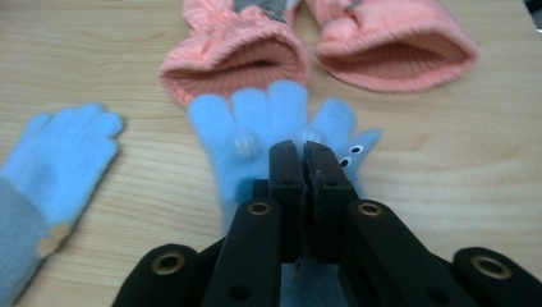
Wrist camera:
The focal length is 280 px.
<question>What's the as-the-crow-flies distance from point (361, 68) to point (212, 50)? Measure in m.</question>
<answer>0.104 m</answer>
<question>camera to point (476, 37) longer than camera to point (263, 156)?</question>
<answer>yep</answer>
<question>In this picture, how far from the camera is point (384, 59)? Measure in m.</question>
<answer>0.193 m</answer>
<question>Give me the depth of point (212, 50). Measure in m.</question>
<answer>0.169 m</answer>
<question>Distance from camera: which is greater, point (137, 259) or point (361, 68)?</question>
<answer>point (361, 68)</answer>
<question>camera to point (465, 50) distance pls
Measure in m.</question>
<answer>0.172 m</answer>
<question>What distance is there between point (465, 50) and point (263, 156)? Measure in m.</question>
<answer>0.155 m</answer>
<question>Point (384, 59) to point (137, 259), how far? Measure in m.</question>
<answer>0.201 m</answer>
